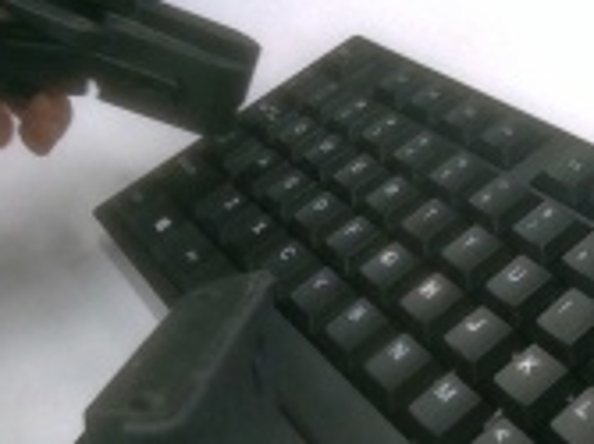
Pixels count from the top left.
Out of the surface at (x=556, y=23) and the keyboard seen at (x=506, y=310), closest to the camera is the keyboard seen at (x=506, y=310).
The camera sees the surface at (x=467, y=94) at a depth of 26.3 cm.
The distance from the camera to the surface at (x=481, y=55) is 31.7 cm.
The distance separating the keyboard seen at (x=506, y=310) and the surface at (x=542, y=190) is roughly 4.7 cm.
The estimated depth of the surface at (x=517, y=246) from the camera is 20.7 cm.
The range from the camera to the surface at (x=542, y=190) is 22.0 cm.
